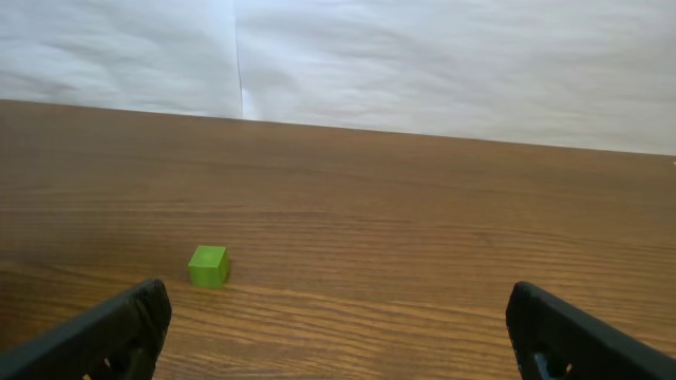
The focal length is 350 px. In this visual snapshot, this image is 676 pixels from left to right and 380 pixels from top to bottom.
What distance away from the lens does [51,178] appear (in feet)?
1.477

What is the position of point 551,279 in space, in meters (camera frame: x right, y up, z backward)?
(0.218, -0.087, -0.348)

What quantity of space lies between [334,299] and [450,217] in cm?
19.5

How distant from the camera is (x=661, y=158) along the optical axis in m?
0.598

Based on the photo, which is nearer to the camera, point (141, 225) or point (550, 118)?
point (141, 225)

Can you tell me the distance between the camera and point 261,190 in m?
0.454

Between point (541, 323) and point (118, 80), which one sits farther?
point (118, 80)

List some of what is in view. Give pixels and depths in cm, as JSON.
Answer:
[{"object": "green cube", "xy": [209, 265], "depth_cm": 30.5}, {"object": "plain white backdrop", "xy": [424, 63], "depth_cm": 56.0}]

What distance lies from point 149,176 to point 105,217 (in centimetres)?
9.4

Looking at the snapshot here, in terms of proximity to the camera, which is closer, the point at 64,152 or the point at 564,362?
the point at 564,362

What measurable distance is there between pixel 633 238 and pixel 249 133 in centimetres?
56.1

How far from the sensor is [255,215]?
40.8cm

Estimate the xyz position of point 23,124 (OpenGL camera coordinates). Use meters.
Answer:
(-0.530, 0.118, -0.582)

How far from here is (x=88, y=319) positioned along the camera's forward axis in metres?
0.073

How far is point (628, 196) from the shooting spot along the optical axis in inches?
19.28

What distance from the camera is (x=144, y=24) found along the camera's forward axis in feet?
1.872

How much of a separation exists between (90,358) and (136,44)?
2.179 feet

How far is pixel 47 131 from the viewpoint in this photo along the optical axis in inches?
22.20
